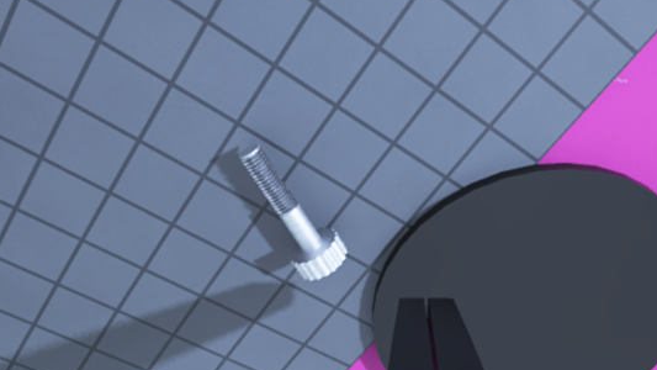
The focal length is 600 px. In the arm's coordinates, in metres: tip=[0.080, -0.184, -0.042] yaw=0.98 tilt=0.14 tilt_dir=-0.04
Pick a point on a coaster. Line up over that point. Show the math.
Coaster: pixel (550, 283)
Going straight down, the gripper lands at: (408, 227)
Gap right in the image ~ 0.042 m
Gap up in the image ~ -0.018 m
Image right, in the arm's axes = (cos(yaw), sin(yaw)) = (cos(0.98), sin(0.98)) = (0.557, 0.830)
Image up, in the arm's axes = (-sin(yaw), cos(yaw)) = (-0.830, 0.557)
Move = gap right * image right + gap up * image up = 0.042 * (0.557, 0.830) + (-0.018) * (-0.830, 0.557) = (0.038, 0.025) m
New position = tip + move = (0.080, -0.184) + (0.038, 0.025) = (0.118, -0.159) m
Distance to move = sqrt(0.038**2 + 0.025**2) = 0.045 m
Lined up before the move (within 0.02 m)? 0.045 >= 0.02, so no
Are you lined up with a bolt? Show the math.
Bolt: pixel (312, 244)
Going straight down, the gripper lands at: (408, 227)
Gap right in the image ~ -0.027 m
Gap up in the image ~ 0.002 m
Image right, in the arm's axes = (cos(yaw), sin(yaw)) = (cos(0.98), sin(0.98)) = (0.557, 0.830)
Image up, in the arm's axes = (-sin(yaw), cos(yaw)) = (-0.830, 0.557)
Move = gap right * image right + gap up * image up = -0.027 * (0.557, 0.830) + 0.002 * (-0.830, 0.557) = (-0.017, -0.021) m
New position = tip + move = (0.080, -0.184) + (-0.017, -0.021) = (0.063, -0.205) m
Distance to move = sqrt((-0.017)**2 + (-0.021)**2) = 0.027 m
Lined up (within 0.02 m)? 0.027 >= 0.02, so no
